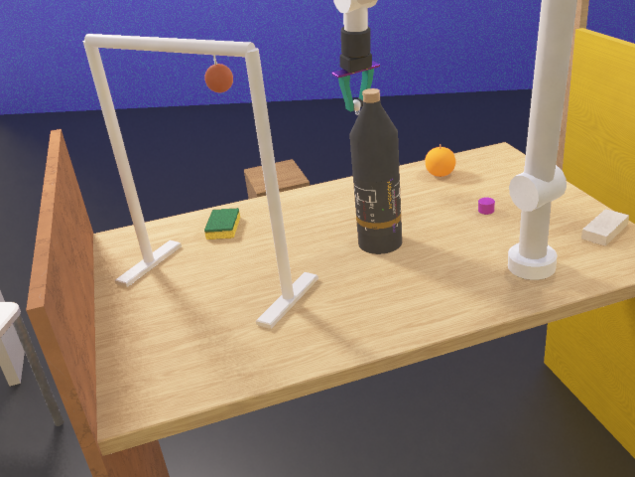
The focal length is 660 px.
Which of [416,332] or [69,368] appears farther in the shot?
[416,332]

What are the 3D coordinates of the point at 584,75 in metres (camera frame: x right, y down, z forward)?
(0.661, -0.403, 1.614)

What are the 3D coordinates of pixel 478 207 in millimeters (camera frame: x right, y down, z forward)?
(339, -66, 1379)

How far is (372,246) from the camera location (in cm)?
127.6

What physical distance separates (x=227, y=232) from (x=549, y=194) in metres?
0.650

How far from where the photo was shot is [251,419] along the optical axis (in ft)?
6.757

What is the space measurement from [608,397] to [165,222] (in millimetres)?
1303

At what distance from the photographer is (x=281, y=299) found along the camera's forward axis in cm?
116.1

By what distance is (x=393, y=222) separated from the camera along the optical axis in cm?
125.3

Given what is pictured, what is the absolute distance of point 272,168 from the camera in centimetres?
103.5

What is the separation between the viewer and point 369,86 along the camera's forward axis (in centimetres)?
146.5

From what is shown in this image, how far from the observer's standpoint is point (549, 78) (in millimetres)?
980

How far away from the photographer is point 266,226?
1425mm

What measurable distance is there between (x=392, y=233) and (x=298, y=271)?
19.5 cm

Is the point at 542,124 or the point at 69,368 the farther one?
the point at 542,124

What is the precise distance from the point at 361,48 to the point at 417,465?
3.763ft

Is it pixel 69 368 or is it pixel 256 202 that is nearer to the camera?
pixel 69 368
